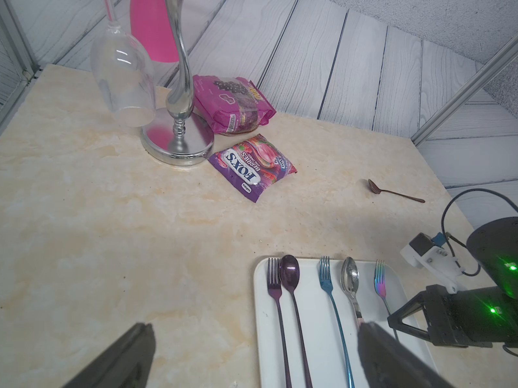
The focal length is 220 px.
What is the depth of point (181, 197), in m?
0.384
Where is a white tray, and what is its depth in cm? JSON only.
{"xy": [320, 329], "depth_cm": 33.5}
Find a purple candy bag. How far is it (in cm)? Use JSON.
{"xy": [231, 104], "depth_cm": 45.0}
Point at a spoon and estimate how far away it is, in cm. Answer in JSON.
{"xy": [376, 189], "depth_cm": 54.7}
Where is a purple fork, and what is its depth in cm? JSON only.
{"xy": [275, 291], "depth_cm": 33.7}
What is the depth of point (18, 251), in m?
0.275
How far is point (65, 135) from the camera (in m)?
0.380
